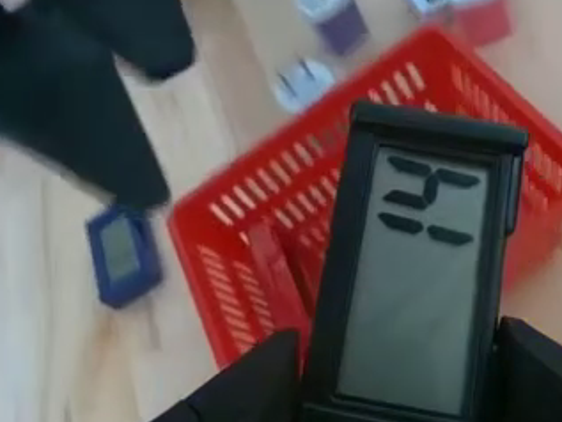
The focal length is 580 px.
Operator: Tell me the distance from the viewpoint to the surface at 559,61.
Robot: 28.0 centimetres
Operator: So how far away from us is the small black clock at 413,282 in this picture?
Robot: 10.1 centimetres
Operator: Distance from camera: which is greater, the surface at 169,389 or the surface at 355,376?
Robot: the surface at 169,389
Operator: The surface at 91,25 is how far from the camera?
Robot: 11.0 centimetres
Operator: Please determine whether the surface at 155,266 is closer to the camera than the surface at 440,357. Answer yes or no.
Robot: no
